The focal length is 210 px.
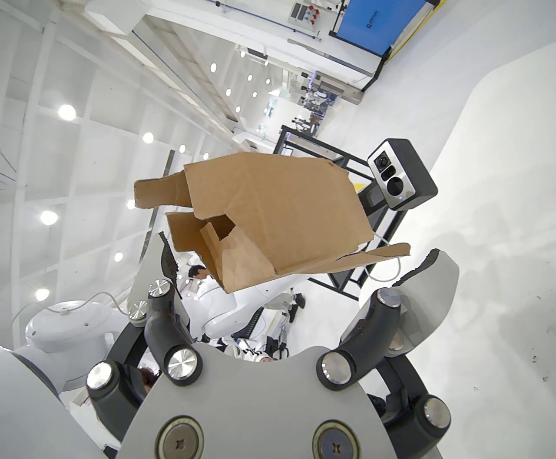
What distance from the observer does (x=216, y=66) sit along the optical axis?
166.51 inches

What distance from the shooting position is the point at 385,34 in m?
2.770

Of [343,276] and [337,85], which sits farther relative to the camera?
[337,85]

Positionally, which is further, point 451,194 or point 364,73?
point 364,73

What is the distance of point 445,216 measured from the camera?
0.360 meters

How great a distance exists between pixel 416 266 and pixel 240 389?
441 mm

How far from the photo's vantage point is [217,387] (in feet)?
0.183

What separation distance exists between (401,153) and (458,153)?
1.089 feet

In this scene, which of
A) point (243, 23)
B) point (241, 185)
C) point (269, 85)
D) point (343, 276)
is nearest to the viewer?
point (241, 185)

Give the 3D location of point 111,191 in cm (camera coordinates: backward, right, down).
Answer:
(-351.5, -262.9, -61.7)

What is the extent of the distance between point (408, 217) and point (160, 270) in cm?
52.0

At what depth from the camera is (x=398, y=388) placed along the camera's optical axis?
0.075m

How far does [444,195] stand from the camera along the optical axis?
1.243 feet

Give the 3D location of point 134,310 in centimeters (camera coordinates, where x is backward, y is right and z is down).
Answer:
(-8.1, -5.1, 3.3)

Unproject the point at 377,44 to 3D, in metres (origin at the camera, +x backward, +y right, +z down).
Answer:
(-2.959, 1.758, -2.861)

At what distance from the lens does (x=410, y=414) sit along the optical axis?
62mm

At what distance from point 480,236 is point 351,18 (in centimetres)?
403.6

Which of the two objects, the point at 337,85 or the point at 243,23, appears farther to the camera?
the point at 337,85

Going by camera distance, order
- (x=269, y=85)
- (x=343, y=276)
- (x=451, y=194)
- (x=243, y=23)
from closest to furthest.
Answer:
1. (x=451, y=194)
2. (x=343, y=276)
3. (x=243, y=23)
4. (x=269, y=85)

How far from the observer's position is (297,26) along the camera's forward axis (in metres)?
3.042

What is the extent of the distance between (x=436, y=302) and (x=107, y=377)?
0.117m

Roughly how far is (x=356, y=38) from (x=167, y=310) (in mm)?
4457

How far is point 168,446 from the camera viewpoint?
0.045m
